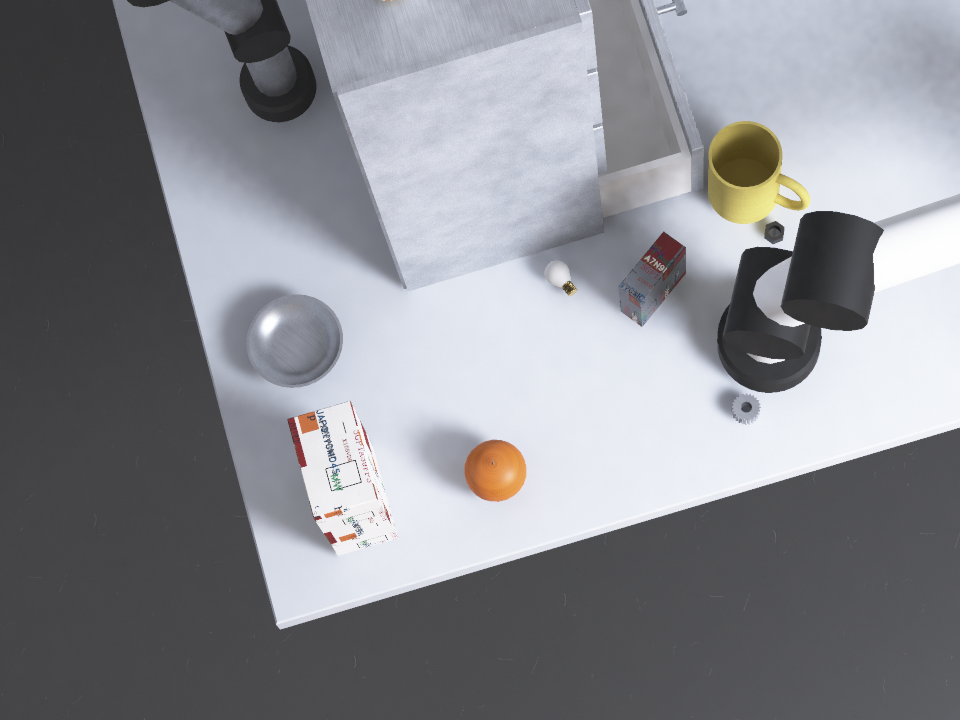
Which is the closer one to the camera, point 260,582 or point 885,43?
point 885,43

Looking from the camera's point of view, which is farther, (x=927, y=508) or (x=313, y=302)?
(x=927, y=508)

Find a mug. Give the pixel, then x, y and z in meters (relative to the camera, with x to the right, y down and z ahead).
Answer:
(749, 174), at (0.276, -0.190, 2.538)

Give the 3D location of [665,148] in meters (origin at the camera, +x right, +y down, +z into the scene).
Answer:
(0.191, -0.217, 2.547)

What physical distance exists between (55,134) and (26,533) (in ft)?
1.888

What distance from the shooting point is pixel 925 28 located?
257.2 centimetres

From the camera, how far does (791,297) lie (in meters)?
2.200

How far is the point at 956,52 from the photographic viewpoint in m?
2.561

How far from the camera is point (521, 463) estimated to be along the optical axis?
2.431 meters

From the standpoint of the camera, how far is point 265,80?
253.3 cm

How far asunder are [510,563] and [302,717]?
0.338 meters

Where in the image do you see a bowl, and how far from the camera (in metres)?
(294, 341), 2.528 metres

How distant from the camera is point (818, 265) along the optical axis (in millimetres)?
2193

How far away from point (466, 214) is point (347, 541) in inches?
13.39

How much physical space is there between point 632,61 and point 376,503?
57.6cm

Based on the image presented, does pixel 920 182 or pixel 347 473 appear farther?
pixel 920 182

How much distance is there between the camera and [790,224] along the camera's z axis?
2.523 meters

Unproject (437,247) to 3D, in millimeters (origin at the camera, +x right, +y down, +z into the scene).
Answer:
(-42, -111, 2440)

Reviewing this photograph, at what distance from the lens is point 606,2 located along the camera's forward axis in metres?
2.598
